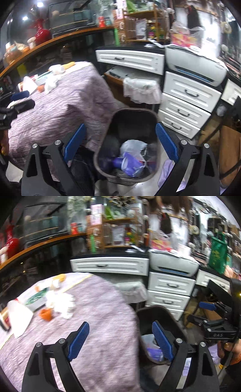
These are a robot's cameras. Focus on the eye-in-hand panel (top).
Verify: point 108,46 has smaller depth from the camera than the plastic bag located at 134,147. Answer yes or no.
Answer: No.
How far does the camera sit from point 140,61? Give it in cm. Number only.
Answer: 66.1
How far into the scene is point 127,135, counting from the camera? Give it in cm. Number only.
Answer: 52.0
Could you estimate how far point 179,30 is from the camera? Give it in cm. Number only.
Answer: 36.7
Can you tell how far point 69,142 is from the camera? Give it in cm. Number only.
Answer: 7.0
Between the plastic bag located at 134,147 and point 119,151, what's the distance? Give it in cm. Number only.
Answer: 9.7
